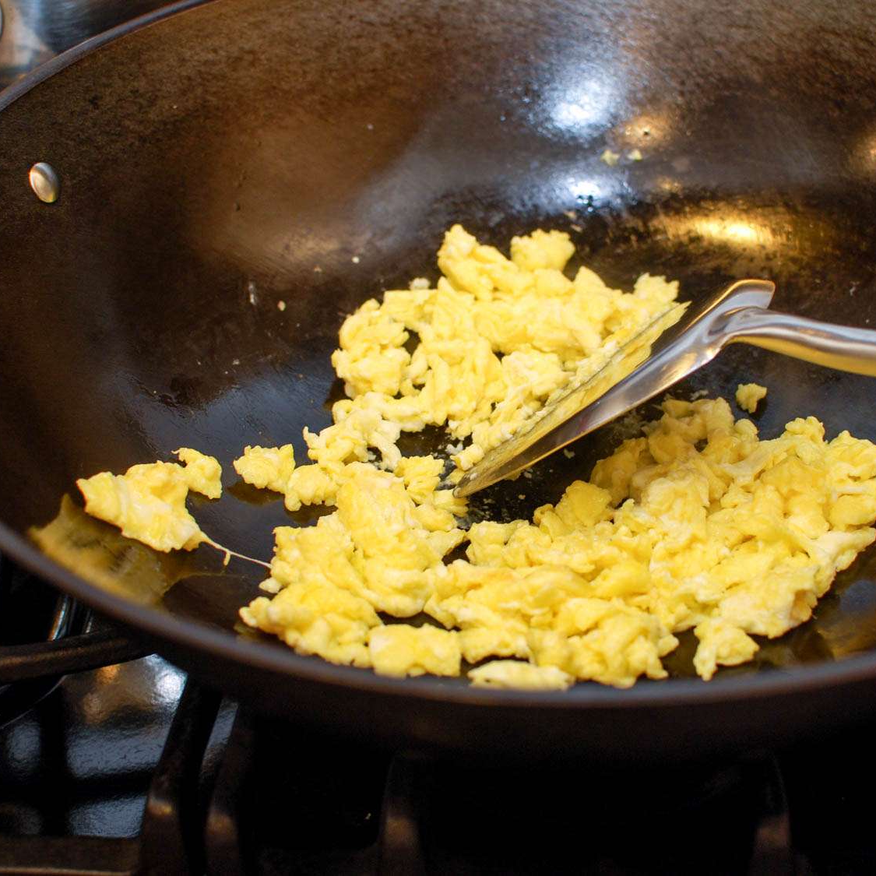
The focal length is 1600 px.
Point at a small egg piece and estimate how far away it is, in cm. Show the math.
Position in the image: (155, 499)
Opposite edges: (84, 506), (220, 493)
Apparent size = sqrt((220 - 84)^2 + (506 - 493)^2) = 137 px
Physical size: about 3.6 cm
Distance from the camera = focal length * physical size / apparent size = 1600 * 3.6 / 137 = 42.0 cm
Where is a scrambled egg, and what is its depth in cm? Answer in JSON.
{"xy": [575, 553], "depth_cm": 42.2}
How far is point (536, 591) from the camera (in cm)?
40.5
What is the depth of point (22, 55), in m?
0.513
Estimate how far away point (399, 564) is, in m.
0.421
